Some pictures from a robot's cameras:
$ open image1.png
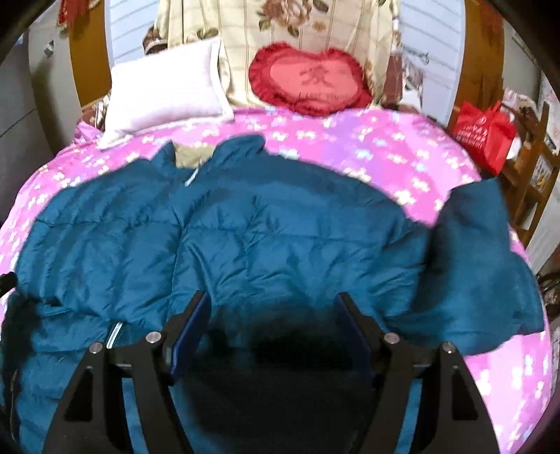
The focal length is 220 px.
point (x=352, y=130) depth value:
47.5 cm
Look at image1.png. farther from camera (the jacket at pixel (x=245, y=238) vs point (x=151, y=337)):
the jacket at pixel (x=245, y=238)
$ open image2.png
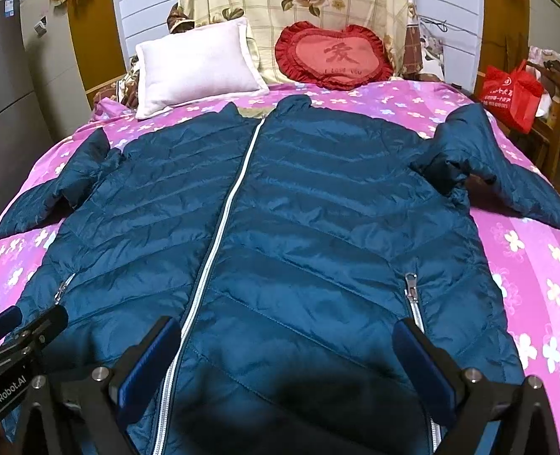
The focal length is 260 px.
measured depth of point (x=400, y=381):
13.0 cm
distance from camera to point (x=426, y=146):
31.6 cm
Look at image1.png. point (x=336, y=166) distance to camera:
33.5 cm
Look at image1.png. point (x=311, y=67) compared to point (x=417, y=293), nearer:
point (x=417, y=293)
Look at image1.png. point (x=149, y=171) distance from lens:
27.2 cm
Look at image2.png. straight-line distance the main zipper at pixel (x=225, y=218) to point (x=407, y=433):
24.9 cm
